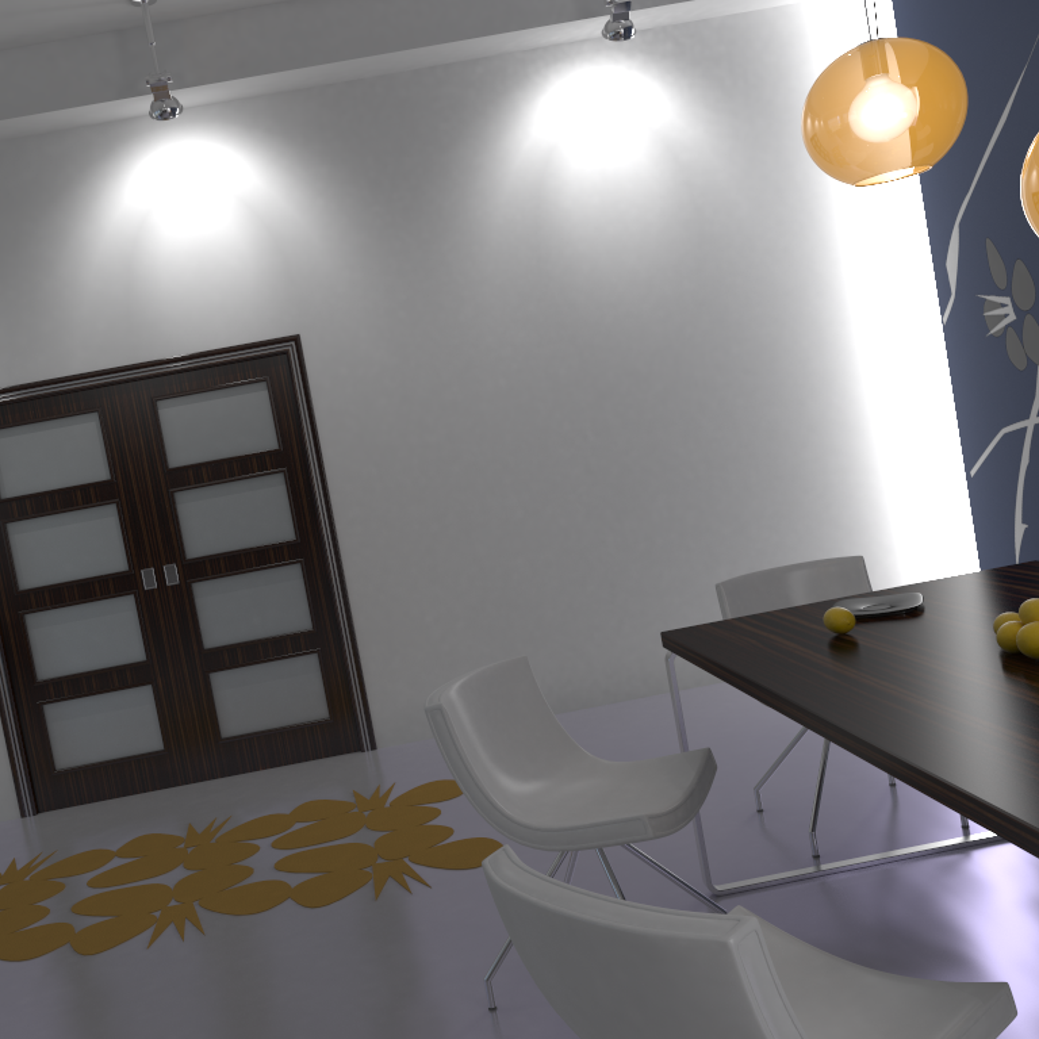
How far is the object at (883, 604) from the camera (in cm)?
321.8
